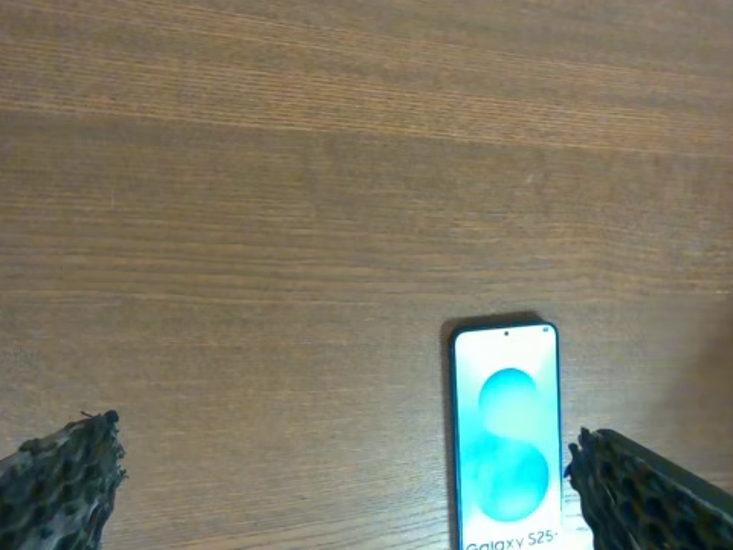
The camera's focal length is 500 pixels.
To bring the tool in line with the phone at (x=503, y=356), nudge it right.
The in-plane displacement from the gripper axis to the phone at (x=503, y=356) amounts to 9.5 cm to the right and 11.6 cm down.
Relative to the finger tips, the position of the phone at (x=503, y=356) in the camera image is higher.
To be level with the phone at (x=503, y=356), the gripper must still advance 19.5 cm.
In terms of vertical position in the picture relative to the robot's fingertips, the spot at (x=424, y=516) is further down.
